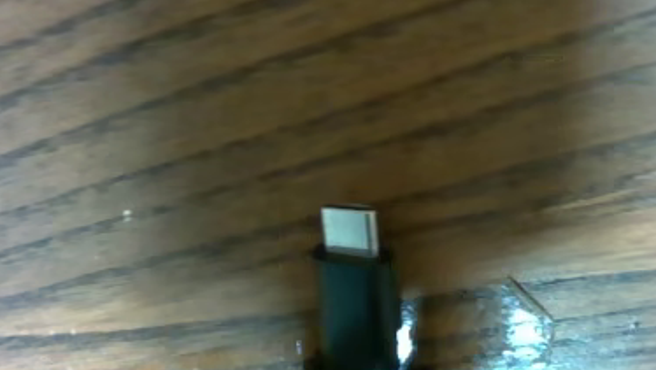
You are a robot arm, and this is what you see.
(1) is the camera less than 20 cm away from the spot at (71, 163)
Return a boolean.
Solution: true
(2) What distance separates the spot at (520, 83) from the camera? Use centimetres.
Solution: ~7.4 cm
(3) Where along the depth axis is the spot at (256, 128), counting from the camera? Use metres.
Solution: ~0.083 m
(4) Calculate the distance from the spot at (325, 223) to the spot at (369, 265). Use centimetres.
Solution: ~0.9 cm
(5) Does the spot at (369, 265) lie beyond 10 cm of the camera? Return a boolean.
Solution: false
